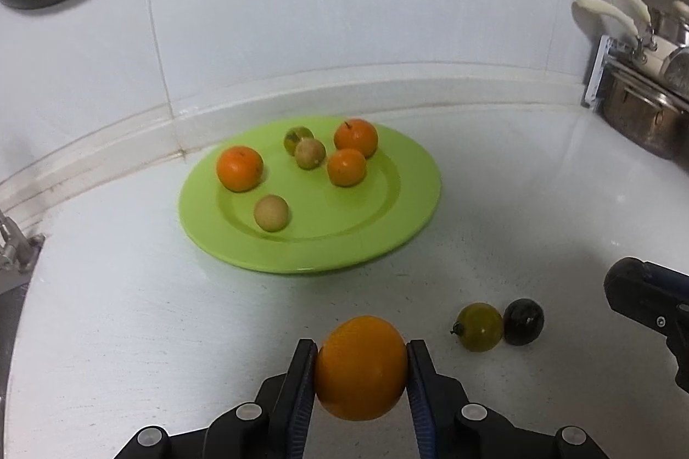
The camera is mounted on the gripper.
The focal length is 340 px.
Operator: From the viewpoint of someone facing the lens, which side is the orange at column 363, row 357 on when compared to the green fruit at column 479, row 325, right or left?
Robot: right
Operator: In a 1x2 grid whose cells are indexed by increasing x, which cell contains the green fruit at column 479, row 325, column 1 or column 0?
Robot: column 1
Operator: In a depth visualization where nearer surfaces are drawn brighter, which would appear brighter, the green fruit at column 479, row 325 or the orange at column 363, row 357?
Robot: the orange
